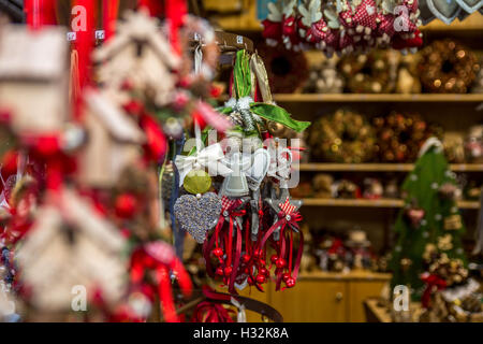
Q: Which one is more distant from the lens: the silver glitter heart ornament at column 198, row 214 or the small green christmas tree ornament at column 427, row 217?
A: The small green christmas tree ornament is further away.
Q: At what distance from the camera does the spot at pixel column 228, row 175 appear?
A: Depth: 1.00m.
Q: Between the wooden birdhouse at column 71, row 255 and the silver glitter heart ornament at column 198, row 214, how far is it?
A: ~0.33m
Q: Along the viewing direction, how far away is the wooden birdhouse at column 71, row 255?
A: Looks like 0.65m.
